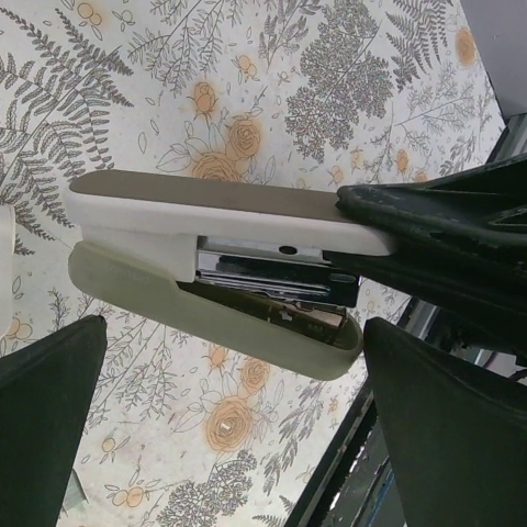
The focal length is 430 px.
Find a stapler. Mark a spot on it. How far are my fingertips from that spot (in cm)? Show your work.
Where the fingertips would meet: pixel (230, 322), depth ≈ 14.9 cm
Stapler: pixel (221, 260), depth ≈ 13.5 cm
Forward = object depth - fingertip depth = 13.5 - 14.9 = -1.4 cm
Right of the fingertips ≈ -0.3 cm
Down from the fingertips ≈ -2.1 cm
Total distance = √(forward² + right² + down²) = √((-1.4)² + (-0.3)² + (-2.1)²) = 2.5 cm
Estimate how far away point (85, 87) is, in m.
0.238
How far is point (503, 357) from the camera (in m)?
0.557
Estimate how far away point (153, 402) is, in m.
0.273
